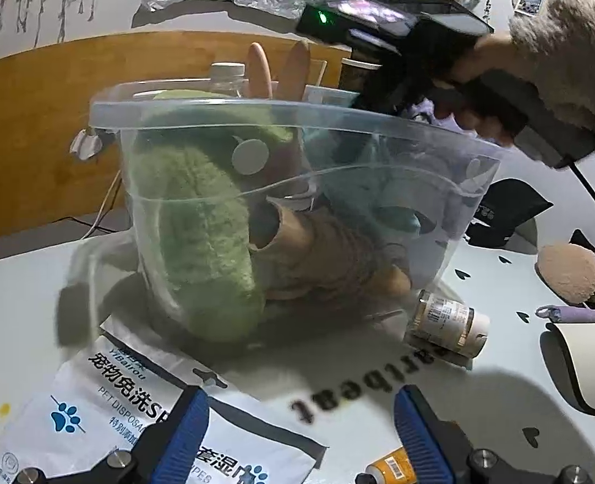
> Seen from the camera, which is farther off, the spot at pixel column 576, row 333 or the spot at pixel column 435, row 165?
The spot at pixel column 576, row 333.
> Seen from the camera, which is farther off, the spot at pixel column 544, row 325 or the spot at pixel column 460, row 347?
The spot at pixel column 544, row 325.
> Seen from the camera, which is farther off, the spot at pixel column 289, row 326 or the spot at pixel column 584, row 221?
The spot at pixel column 584, row 221.
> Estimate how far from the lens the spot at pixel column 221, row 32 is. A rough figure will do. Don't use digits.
Eighty-six centimetres.
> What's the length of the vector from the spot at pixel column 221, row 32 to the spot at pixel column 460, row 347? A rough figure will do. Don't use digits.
One hundred one centimetres.
